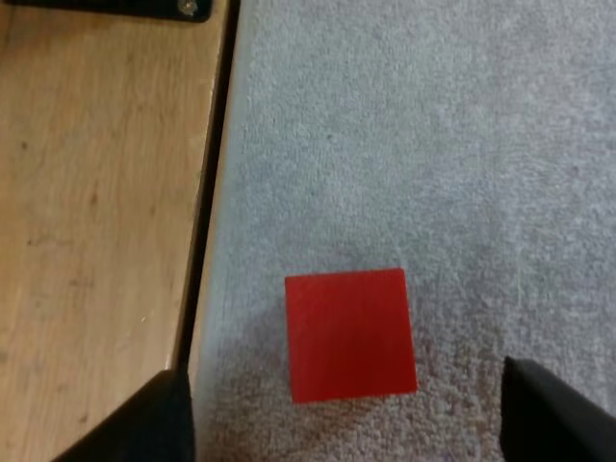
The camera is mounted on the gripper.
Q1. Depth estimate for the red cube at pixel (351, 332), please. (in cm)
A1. Approximately 18.5 centimeters.

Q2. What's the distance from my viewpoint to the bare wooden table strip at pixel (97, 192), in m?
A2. Close to 0.235 meters.

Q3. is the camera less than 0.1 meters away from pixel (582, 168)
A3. nope

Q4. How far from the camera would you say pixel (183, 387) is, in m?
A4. The camera is 0.108 meters from pixel (183, 387).

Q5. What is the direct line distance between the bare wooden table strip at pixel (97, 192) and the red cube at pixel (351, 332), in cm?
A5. Straight line: 12.0 centimeters.

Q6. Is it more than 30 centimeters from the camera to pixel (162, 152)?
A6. nope

